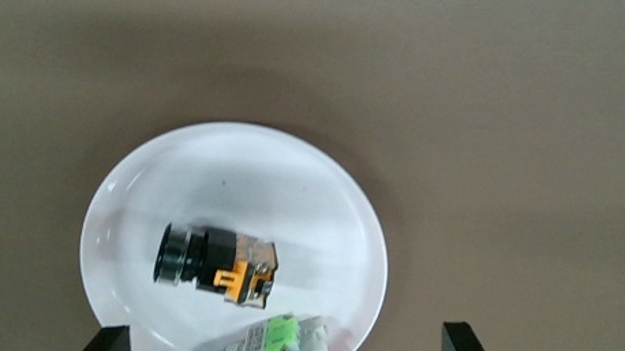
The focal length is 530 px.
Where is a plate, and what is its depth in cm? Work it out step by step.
Position in the image: (246, 179)
Endpoints: (80, 262), (385, 251)
Size in pixels = sqrt((385 - 80)^2 + (262 - 251)^2) = 305 px
Physical size ≈ 18.4 cm
Distance = focal length * physical size / size in pixels = 530 * 18.4 / 305 = 32.0 cm
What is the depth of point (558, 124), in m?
0.306
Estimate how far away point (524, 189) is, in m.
0.317
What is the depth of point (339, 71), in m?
0.301
